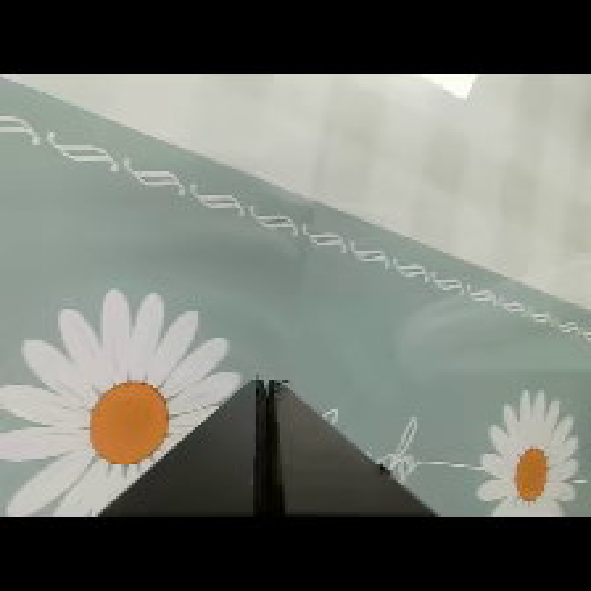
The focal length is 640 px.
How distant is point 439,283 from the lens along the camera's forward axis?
1.305ft

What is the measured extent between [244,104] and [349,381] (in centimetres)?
15.9

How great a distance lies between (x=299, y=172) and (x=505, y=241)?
0.18 metres

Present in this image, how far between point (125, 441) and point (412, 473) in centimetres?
18.7

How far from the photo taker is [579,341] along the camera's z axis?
48.5cm

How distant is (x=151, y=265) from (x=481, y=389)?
246mm

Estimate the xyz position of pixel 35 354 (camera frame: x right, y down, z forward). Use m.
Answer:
(-0.099, 0.020, 0.261)

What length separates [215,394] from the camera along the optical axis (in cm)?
30.8

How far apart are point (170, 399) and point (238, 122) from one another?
0.14 m

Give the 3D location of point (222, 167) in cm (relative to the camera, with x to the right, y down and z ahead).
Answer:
(-2.6, -6.8, 31.1)

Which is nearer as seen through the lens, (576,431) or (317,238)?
(317,238)

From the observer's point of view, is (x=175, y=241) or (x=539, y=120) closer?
(x=175, y=241)

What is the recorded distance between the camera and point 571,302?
0.48 metres

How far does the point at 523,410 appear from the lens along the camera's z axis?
0.45 metres

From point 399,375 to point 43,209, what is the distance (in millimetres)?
222

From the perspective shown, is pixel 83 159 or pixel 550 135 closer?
pixel 83 159

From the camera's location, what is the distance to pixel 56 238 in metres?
0.27

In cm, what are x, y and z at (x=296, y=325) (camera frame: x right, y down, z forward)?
(1.1, 1.1, 33.6)

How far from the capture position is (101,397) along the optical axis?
27.6 cm

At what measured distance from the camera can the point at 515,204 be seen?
0.44 metres

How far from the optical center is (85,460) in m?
0.27
